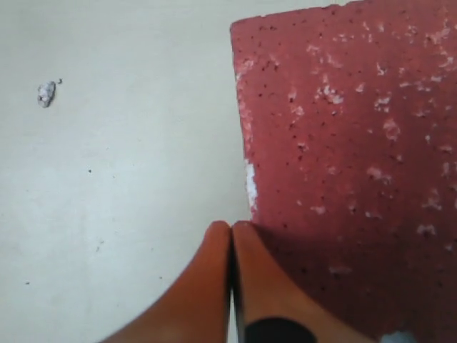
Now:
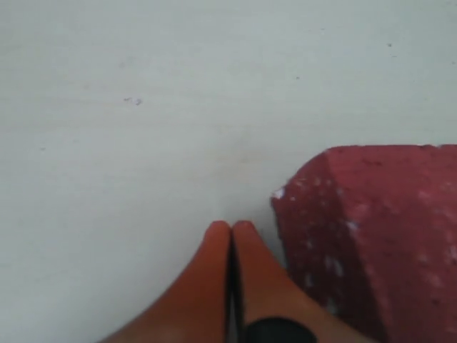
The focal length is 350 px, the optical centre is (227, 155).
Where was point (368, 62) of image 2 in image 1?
out of view
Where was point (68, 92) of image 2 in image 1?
out of view
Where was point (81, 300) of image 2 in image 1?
[190, 86]
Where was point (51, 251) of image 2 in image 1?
[169, 61]
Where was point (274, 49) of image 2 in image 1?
out of view
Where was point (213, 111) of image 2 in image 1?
out of view
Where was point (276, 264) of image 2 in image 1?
on the gripper
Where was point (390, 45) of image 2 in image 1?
out of view
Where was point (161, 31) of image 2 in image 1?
out of view
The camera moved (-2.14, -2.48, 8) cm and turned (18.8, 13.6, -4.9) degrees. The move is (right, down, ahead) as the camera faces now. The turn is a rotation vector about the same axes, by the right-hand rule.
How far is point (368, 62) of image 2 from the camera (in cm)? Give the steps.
Match in image 1: out of view, so can't triangulate
Depth by eye ≈ 20.0 cm
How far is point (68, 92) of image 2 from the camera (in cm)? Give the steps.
Match in image 1: out of view, so can't triangulate
Depth by eye ≈ 14.4 cm
